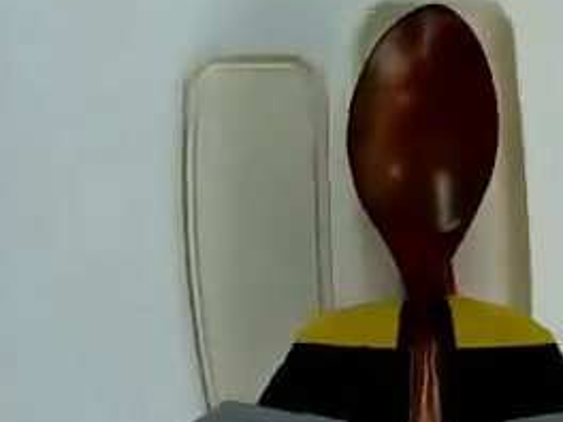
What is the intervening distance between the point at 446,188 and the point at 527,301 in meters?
0.069

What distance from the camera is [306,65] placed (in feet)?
0.514

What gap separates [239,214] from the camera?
16.7cm

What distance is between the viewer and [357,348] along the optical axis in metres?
0.091

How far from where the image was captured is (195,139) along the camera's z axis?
0.553ft

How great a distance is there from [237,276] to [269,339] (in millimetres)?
27

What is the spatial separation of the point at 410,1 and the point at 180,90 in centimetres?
9.5

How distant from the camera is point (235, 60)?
16.3cm

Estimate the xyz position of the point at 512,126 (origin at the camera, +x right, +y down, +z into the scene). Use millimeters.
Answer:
(81, -28, 143)

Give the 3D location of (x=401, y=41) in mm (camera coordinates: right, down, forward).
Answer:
(33, -47, 115)

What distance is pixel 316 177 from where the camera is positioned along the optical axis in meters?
0.159

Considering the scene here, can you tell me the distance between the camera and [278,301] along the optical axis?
0.546 feet

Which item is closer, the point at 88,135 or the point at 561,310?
the point at 561,310

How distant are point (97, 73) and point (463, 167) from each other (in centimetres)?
15.2

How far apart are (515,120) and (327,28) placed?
77mm

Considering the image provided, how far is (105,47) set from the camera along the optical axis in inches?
6.99

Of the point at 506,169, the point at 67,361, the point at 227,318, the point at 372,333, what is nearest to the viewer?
the point at 372,333

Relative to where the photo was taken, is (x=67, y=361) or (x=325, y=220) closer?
(x=325, y=220)

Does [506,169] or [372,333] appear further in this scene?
[506,169]

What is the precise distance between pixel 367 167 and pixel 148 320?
11.7cm

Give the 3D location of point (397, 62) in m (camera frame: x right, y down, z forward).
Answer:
(0.031, -0.041, 0.116)

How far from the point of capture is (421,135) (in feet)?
0.380

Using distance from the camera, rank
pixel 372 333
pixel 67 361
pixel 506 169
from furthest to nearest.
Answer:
1. pixel 67 361
2. pixel 506 169
3. pixel 372 333
